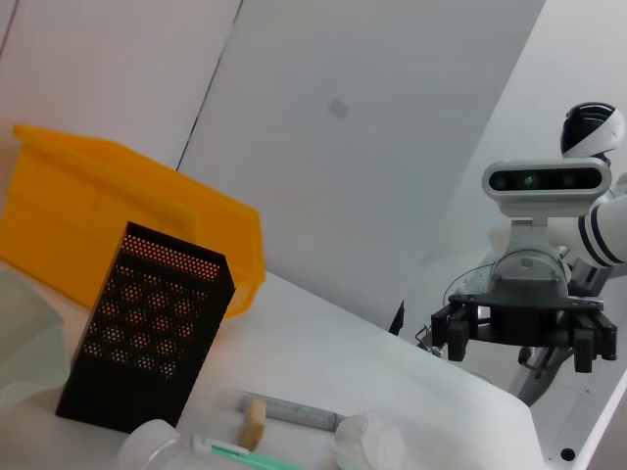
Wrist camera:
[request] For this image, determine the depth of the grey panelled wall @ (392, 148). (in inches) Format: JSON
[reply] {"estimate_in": 33.9}
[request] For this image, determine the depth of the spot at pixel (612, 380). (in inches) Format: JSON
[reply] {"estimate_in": 74.5}
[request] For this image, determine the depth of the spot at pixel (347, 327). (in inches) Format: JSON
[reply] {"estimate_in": 30.0}
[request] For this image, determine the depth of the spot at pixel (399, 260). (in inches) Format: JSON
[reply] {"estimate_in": 34.3}
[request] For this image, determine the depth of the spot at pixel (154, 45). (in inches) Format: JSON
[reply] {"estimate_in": 28.9}
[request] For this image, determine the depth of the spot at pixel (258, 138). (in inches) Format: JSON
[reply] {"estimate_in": 35.6}
